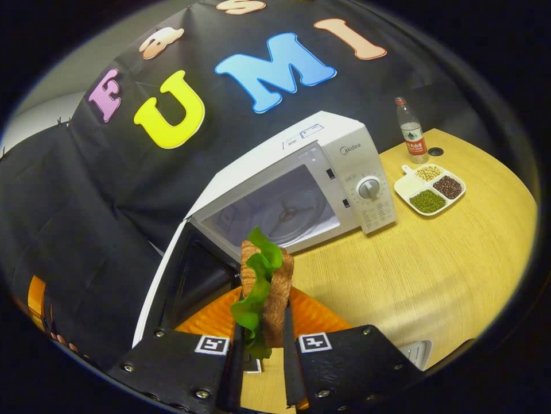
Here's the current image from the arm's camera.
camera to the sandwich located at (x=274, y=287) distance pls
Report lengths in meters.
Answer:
0.115 m
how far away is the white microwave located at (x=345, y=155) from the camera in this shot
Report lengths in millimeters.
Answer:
256 mm
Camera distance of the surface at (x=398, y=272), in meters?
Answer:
0.255 m
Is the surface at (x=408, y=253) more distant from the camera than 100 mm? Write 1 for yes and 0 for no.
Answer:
1
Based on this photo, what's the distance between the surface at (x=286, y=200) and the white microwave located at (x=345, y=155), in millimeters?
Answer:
250 mm
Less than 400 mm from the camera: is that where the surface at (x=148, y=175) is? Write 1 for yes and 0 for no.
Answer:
0
